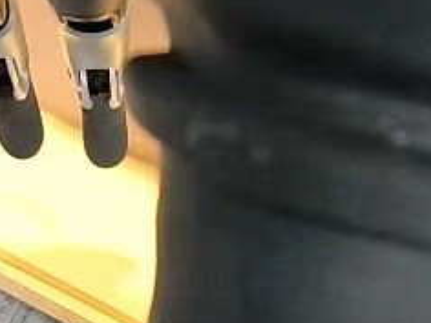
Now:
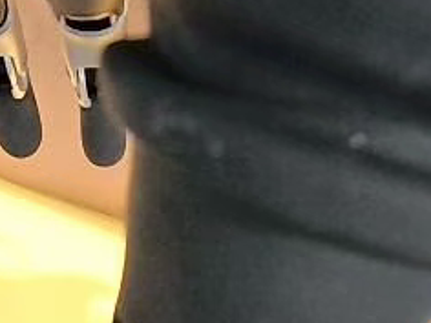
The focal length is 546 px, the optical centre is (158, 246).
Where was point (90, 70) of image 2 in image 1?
on the gripper
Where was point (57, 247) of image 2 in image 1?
[100, 188]
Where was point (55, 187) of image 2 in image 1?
hidden
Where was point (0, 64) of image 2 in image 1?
on the gripper
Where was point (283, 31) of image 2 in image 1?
on the gripper
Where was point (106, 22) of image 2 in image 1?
on the gripper
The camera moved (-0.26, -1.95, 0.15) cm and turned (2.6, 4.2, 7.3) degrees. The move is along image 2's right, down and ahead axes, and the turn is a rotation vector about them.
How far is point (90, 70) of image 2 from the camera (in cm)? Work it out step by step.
Same point in image 1: it moves with the camera, so can't triangulate
Estimated depth ≈ 14.8 cm
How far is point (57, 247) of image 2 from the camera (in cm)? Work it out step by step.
Same point in image 1: (100, 188)
Lens distortion: small
Without the rotation = (100, 188) rotated by (-2.6, -4.2, -7.3) degrees = (54, 223)
Disparity in y = 223 − 247 = -24 px
Pixels from centre = 223 − 246 = -23 px
Depth = (focal length × move down − pixels from centre × move ahead) / disparity = (546 × (-1.95) − (-23) × 0.15) / (-24) = (-1064.7 − (-3.45)) / (-24) = -1061.25 / (-24) = 44.2 cm
